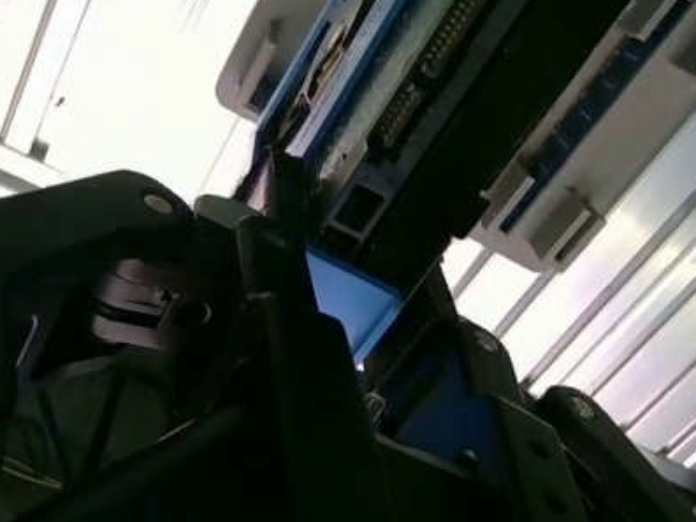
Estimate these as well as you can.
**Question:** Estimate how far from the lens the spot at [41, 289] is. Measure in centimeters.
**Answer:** 8.6 cm

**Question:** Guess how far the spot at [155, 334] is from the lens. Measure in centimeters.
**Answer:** 10.6 cm

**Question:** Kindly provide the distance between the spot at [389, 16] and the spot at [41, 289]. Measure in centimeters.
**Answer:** 8.6 cm

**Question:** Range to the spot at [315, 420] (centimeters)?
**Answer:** 7.8 cm

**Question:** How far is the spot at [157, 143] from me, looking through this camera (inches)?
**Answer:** 14.0 in

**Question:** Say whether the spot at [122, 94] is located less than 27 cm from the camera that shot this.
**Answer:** no

